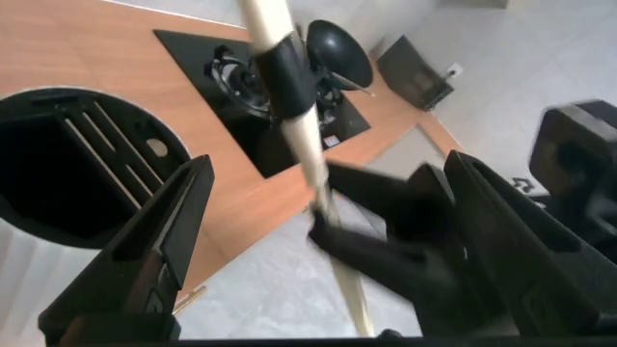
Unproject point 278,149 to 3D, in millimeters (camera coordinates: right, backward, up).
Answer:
(-66, -731, 67)

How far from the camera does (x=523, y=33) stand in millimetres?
1683

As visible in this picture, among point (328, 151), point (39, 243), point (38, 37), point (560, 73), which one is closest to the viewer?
point (39, 243)

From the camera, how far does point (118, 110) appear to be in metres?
0.239

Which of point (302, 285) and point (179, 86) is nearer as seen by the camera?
point (179, 86)

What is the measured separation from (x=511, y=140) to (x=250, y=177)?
161.5 centimetres

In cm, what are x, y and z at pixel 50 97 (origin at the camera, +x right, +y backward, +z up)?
(-17.0, -20.4, 5.4)

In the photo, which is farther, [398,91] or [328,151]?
[398,91]

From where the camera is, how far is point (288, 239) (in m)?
1.755

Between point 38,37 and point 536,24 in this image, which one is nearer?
point 38,37

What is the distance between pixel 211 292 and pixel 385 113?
1104 mm

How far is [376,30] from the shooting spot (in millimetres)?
1670

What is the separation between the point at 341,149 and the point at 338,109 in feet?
0.773

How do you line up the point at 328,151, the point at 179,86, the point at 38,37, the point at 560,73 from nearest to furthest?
the point at 38,37 < the point at 179,86 < the point at 328,151 < the point at 560,73

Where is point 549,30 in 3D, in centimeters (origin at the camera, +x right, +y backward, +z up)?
(127.9, -160.5, 78.1)

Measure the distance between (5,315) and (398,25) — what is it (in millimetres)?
2040

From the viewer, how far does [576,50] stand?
4.822 ft

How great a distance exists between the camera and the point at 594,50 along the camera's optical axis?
135.7 cm

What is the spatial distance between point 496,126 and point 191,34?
1605 mm

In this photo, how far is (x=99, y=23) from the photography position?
56.0 centimetres

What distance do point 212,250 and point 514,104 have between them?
1.849 meters

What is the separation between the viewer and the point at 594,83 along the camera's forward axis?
1416 millimetres

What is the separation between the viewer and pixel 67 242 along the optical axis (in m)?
0.164
